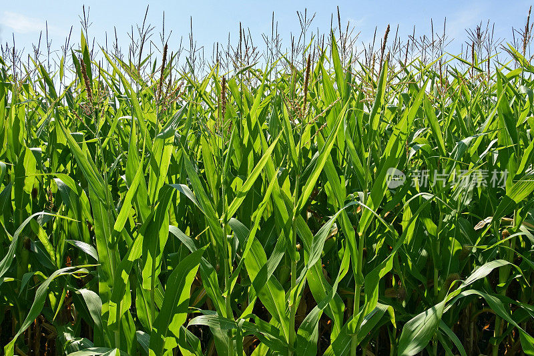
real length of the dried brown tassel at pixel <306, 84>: 0.27m
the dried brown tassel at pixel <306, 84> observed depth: 2.60m
